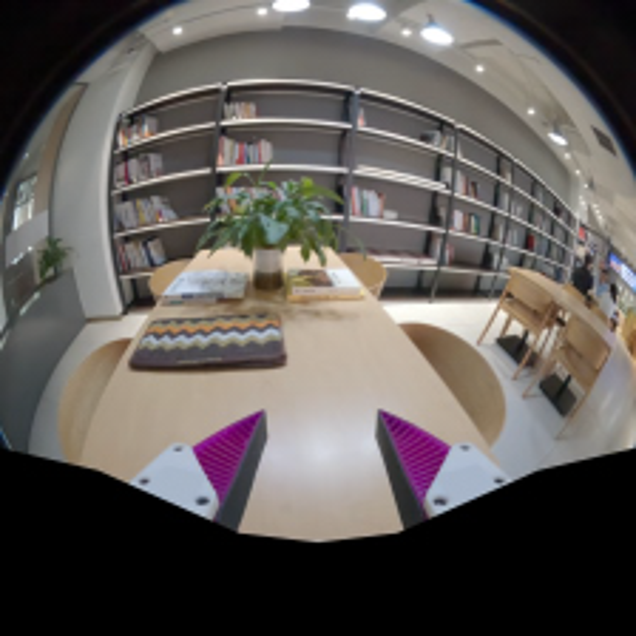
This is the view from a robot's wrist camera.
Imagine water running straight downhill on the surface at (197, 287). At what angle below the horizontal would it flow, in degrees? Approximately 3°
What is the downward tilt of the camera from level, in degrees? Approximately 30°
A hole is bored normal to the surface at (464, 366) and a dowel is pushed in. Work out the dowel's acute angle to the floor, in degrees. Approximately 18°
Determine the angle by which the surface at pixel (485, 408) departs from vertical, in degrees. Approximately 23°
